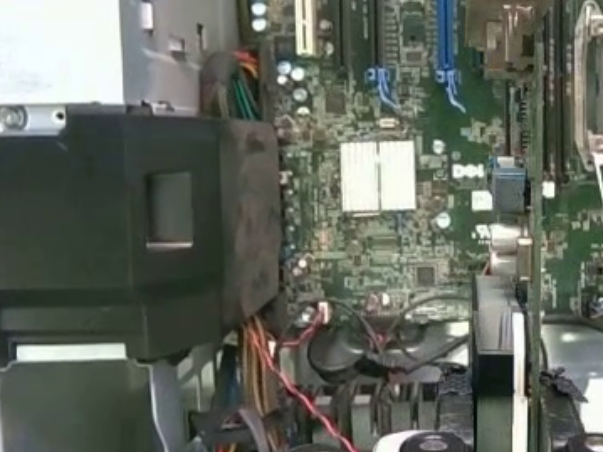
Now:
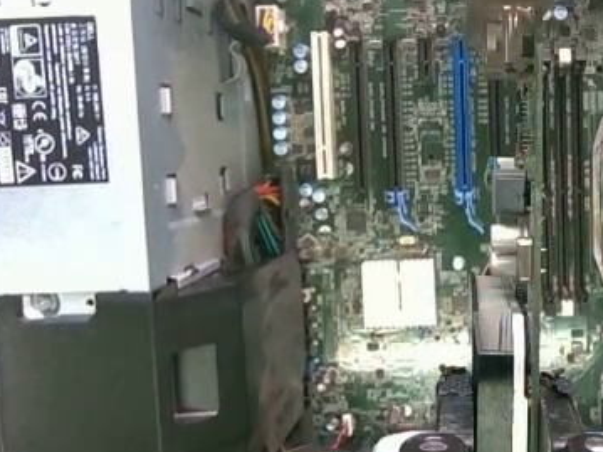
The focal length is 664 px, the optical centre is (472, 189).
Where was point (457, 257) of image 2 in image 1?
[438, 141]
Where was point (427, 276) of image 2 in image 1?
[407, 159]
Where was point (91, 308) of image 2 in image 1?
[61, 121]
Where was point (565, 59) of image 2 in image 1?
out of view
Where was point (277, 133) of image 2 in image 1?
[256, 8]
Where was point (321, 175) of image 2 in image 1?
[301, 50]
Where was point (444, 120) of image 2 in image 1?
[426, 1]
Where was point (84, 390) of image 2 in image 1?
[52, 209]
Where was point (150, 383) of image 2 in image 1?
[122, 202]
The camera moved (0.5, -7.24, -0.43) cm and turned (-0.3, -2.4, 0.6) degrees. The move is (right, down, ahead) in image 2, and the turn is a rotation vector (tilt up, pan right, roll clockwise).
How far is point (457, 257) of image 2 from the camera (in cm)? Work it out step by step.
Same point in image 1: (438, 141)
Lens distortion: small
Without the rotation = (438, 141) rotated by (0.3, 2.4, -0.6) degrees = (465, 138)
Parallax in y = 138 − 257 = -119 px
Pixels from centre = 138 − 189 = -51 px
Depth = (focal length × move down − pixels from centre × move ahead) ÷ parallax = (664 × (-7.24) − (-51) × (-0.43)) ÷ (-119) = (-4807.36 − 21.93) ÷ (-119) = -4829.29 ÷ (-119) = 40.6 cm
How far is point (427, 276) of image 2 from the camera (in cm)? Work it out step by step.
Same point in image 1: (407, 159)
Lens distortion: small
Without the rotation = (407, 159) rotated by (0.3, 2.4, -0.6) degrees = (435, 156)
Parallax in y = 156 − 276 = -120 px
Pixels from centre = 156 − 189 = -33 px
Depth = (focal length × move down − pixels from centre × move ahead) ÷ parallax = (664 × (-7.24) − (-33) × (-0.43)) ÷ (-120) = (-4807.36 − 14.19) ÷ (-120) = -4821.55 ÷ (-120) = 40.2 cm
